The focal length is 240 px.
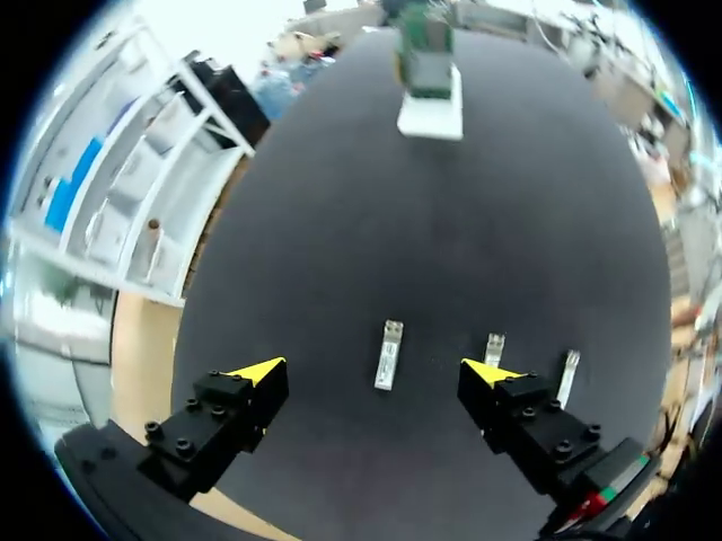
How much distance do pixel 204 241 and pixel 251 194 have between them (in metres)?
1.270

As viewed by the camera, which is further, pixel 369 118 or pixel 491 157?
pixel 369 118

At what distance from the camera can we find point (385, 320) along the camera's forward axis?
19.4 centimetres

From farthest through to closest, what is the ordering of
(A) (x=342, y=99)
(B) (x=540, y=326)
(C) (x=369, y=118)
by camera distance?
(A) (x=342, y=99) > (C) (x=369, y=118) > (B) (x=540, y=326)

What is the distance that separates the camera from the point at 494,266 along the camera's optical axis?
0.617 feet

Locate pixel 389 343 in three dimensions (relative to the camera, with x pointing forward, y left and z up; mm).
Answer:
(185, -14, -54)

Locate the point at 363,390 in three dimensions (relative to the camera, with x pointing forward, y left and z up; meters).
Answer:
(0.179, 0.007, -0.095)

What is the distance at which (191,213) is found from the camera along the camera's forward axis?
116.8 centimetres

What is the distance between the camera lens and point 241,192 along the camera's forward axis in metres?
0.279

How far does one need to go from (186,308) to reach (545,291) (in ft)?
1.328

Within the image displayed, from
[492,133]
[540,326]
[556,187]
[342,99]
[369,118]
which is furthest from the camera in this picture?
[342,99]

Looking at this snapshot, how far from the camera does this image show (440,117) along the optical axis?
0.833 feet

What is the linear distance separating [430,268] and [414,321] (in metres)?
0.047

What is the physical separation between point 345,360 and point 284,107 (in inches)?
79.68

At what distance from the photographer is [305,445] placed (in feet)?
0.551

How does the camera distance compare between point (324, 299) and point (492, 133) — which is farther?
point (492, 133)

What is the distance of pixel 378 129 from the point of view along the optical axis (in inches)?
10.58

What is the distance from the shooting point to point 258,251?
9.44 inches

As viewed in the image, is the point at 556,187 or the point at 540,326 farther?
the point at 556,187

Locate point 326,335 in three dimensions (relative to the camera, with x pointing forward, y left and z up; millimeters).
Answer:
(199, 40, -52)

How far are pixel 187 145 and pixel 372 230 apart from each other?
1.905 meters

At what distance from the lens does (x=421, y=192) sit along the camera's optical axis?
0.226 meters

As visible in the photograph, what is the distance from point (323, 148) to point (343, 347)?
0.245m
